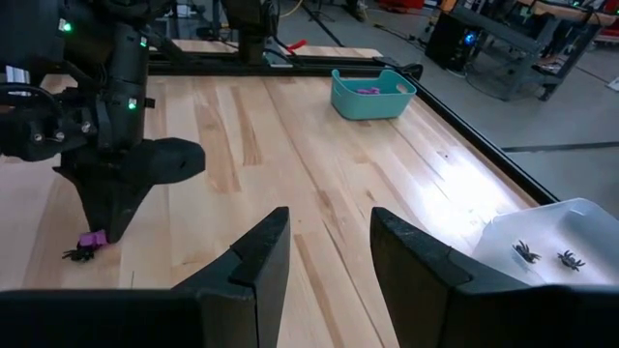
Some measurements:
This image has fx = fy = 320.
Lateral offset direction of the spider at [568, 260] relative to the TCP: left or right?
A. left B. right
B. right
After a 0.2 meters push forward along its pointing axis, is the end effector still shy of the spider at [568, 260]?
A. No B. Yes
B. Yes
